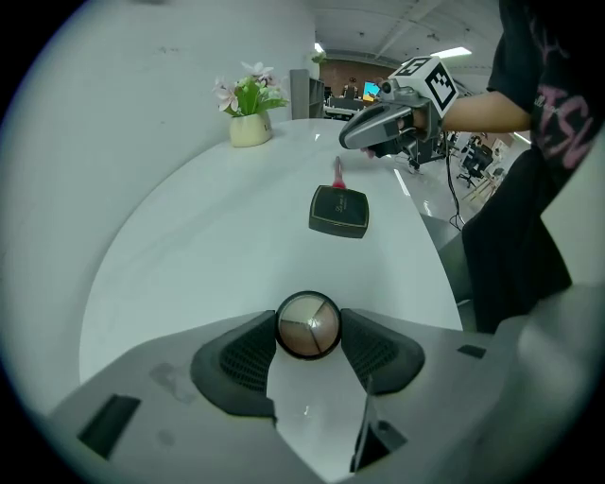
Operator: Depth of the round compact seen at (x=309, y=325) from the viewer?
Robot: 9.3 cm
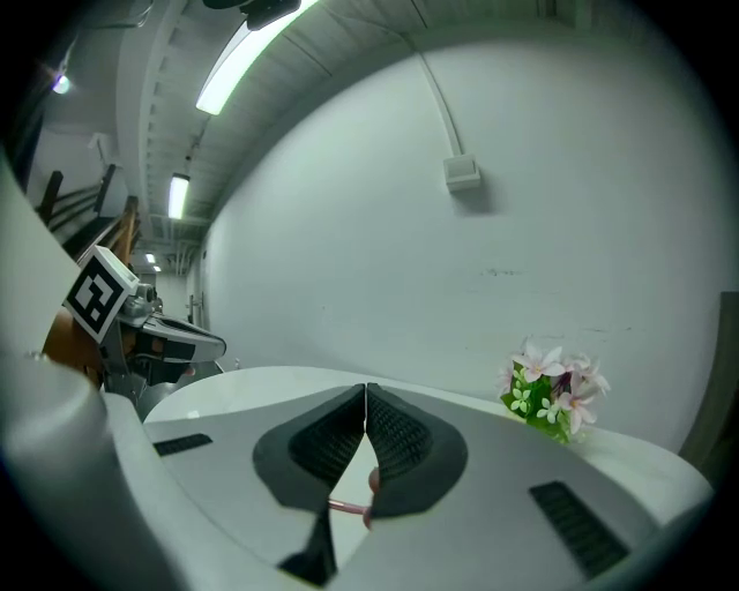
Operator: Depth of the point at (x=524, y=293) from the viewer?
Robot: 32.3 cm
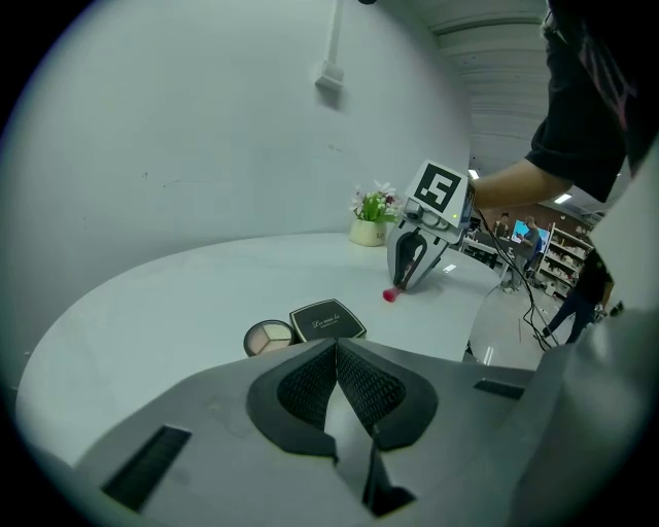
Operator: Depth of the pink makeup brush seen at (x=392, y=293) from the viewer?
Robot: 23.5 cm
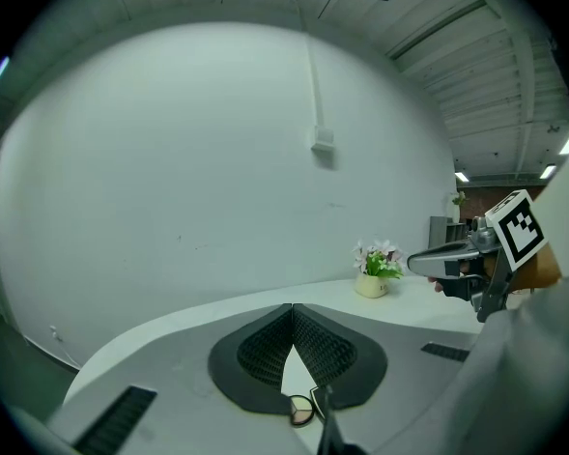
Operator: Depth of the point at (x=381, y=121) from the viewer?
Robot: 64.1 cm
